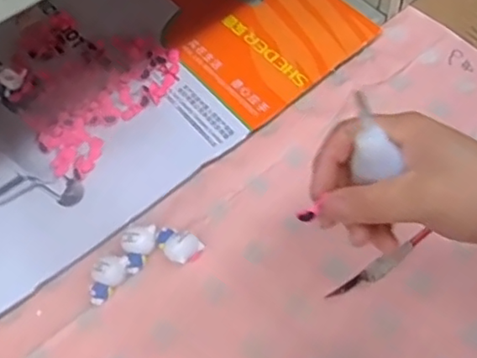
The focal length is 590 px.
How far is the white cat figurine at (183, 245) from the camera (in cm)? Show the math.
Opposite edges: (162, 227), (193, 258)
Actual size ≈ 3.2 cm
Size in the image = √((193 - 162)² + (258 - 227)²) = 44 px
Distance = focal length × actual size / size in the image = 590 × 3.2 / 44 = 42.9 cm
